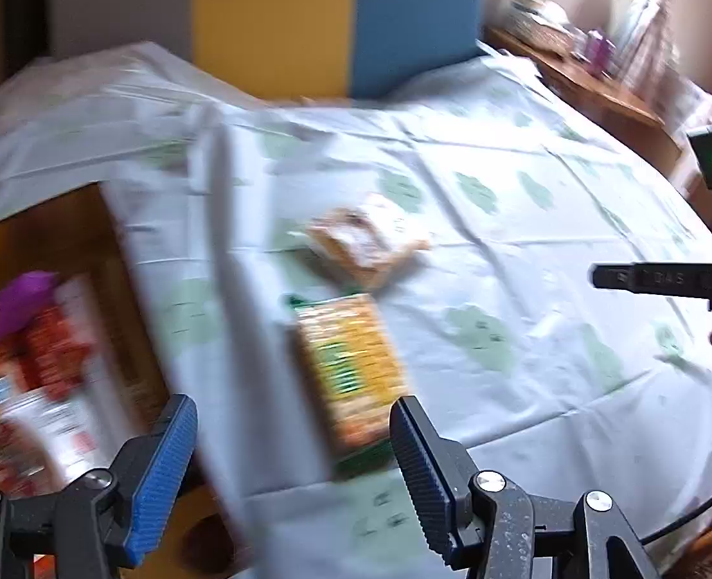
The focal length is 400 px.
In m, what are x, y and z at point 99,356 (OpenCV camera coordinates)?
(-0.142, 0.038, 0.185)

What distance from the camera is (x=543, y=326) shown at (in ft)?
0.975

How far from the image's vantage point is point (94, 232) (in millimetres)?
260

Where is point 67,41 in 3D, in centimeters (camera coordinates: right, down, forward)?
(-66.1, -61.8, 61.7)

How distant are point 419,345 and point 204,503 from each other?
166 mm

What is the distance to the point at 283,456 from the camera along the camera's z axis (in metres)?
0.196

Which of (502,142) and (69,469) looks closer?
(69,469)

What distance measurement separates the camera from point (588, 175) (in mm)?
507

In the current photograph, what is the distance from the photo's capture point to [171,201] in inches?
11.99

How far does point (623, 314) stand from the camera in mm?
330

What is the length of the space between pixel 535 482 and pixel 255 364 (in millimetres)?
193

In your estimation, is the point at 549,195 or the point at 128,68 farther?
the point at 128,68

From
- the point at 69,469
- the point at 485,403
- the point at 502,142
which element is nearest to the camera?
the point at 69,469

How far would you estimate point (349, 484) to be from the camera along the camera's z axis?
190 millimetres

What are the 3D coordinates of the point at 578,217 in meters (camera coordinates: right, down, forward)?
(0.276, -0.087, 0.423)

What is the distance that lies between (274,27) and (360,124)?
0.566 metres

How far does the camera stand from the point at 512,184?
1.412 feet

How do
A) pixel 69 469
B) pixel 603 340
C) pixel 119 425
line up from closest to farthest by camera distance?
pixel 69 469
pixel 119 425
pixel 603 340

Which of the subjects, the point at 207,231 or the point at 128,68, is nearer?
the point at 207,231

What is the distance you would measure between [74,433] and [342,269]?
20.1 cm

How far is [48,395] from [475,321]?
0.285 m

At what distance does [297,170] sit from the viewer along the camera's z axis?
0.359m

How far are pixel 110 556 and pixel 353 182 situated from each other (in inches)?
13.80
